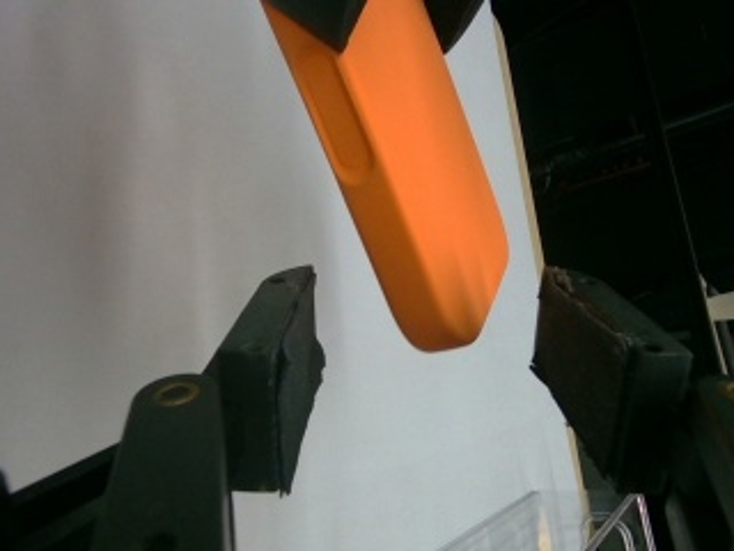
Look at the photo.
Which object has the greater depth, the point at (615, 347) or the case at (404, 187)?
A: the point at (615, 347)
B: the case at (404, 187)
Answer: B
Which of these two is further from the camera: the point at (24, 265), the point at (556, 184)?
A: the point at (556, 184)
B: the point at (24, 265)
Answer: A
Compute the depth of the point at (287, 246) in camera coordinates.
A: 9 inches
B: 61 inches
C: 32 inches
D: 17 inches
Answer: A
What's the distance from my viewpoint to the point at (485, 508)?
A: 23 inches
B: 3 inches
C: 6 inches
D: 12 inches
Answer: D
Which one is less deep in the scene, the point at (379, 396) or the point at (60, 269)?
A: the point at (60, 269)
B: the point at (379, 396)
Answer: A
